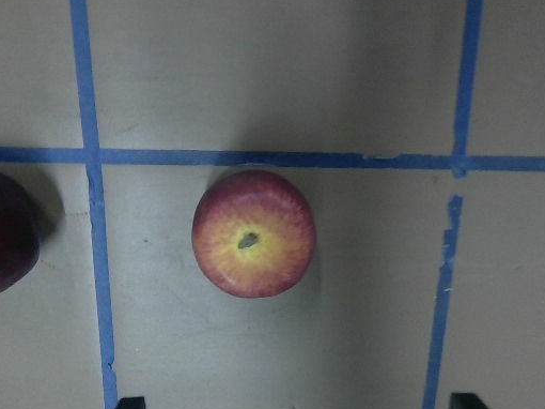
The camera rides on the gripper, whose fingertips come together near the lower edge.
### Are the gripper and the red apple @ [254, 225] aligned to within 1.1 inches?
No

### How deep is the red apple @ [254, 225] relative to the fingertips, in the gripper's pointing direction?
4.7 inches

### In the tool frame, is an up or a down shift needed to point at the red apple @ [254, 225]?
Up

